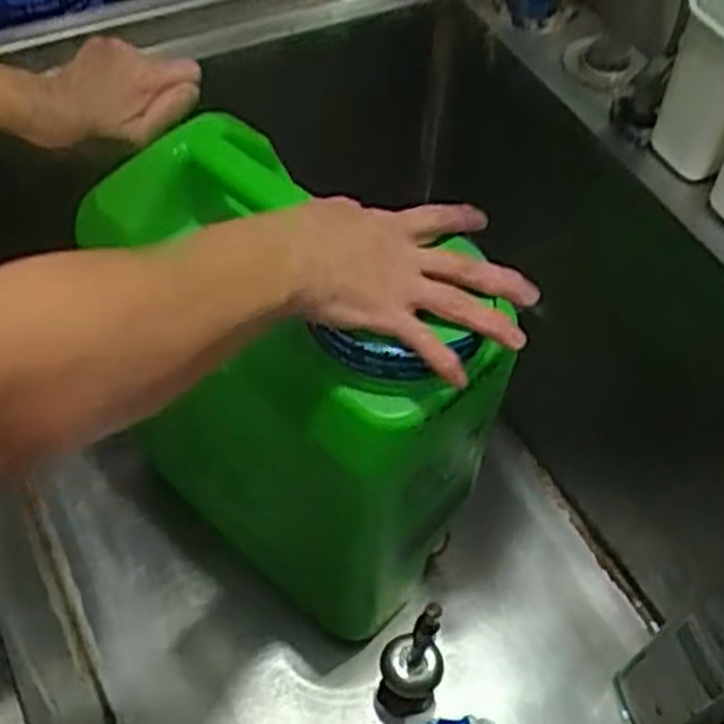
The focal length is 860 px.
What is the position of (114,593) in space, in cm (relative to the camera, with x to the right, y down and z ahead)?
(-25.9, 24.3, 88.0)

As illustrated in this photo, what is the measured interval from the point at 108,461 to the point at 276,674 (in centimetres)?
30.7

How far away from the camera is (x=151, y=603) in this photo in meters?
0.86

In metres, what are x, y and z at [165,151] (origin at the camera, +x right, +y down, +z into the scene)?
(-0.143, -0.152, 0.648)

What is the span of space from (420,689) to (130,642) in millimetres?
310

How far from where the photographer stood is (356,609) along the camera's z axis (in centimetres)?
76.5

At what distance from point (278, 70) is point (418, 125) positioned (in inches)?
6.51

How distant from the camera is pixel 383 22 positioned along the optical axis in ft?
2.84

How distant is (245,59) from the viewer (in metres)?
0.79

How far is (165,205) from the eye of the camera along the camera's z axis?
66.9 centimetres

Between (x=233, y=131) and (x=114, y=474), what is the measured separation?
1.489 feet

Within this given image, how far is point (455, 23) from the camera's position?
32.48 inches

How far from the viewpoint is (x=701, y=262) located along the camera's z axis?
2.973 feet

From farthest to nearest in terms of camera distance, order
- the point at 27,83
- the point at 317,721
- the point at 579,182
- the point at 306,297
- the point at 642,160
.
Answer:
the point at 579,182
the point at 317,721
the point at 642,160
the point at 27,83
the point at 306,297

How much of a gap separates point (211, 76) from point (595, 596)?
63.8cm

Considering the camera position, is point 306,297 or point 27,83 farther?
point 27,83

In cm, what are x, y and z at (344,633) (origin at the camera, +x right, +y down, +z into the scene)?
(-1.6, 26.0, 80.0)

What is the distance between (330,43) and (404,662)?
0.58 m

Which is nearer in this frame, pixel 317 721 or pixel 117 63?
pixel 117 63

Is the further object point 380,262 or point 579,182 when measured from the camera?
point 579,182

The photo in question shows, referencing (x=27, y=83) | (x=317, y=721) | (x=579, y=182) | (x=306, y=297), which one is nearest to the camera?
(x=306, y=297)

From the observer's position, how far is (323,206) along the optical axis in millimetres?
546

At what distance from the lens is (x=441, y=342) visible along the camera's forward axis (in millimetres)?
522
